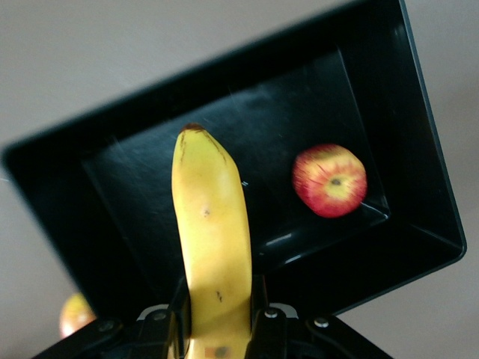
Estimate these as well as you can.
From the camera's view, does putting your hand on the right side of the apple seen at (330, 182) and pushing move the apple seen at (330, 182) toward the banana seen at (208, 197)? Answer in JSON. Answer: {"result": "yes"}
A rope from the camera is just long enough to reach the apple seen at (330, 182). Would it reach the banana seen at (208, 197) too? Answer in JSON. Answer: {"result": "yes"}
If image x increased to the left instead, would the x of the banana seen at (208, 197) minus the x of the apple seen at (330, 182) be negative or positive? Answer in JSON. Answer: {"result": "positive"}
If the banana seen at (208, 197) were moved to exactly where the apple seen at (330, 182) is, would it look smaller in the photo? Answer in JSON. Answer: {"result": "yes"}
